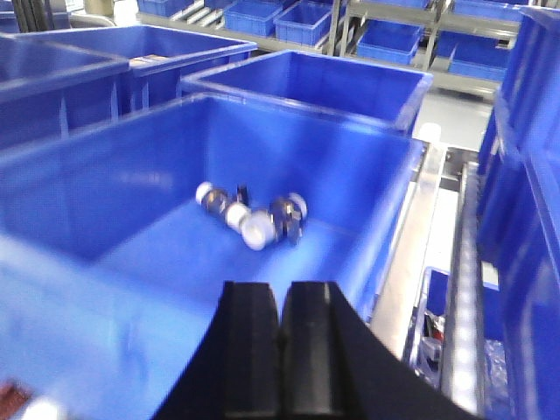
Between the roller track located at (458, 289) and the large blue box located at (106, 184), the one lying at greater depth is the roller track.
